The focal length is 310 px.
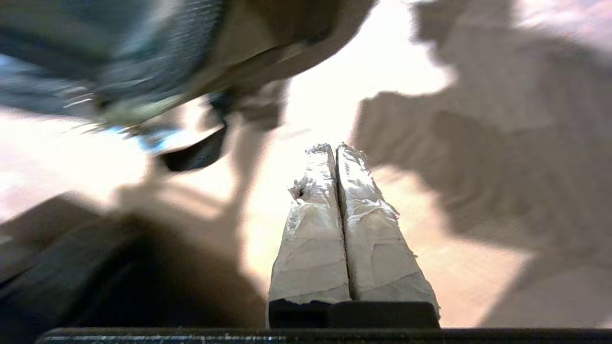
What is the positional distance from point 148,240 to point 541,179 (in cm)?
39.4

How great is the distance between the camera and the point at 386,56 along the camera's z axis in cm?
22.0

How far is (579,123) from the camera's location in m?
0.212

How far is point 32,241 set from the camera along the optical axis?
1.387 ft

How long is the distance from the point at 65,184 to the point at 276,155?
26.5cm

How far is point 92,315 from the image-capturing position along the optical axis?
0.288 meters

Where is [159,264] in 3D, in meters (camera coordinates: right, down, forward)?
(-0.176, 0.109, 0.366)

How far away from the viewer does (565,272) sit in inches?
10.37

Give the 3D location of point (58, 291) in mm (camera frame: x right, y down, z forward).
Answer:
(-222, 104, 271)

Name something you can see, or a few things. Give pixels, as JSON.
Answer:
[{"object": "blurred bag", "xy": [120, 62]}]

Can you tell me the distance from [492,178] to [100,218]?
0.415 meters

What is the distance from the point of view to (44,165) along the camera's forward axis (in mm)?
346

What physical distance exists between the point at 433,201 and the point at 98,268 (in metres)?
0.320

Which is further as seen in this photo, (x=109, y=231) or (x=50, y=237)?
(x=50, y=237)

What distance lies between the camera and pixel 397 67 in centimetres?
22.2

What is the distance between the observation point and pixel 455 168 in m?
0.245

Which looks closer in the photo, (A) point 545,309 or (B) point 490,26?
(B) point 490,26

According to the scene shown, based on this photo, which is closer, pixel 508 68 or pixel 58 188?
pixel 508 68
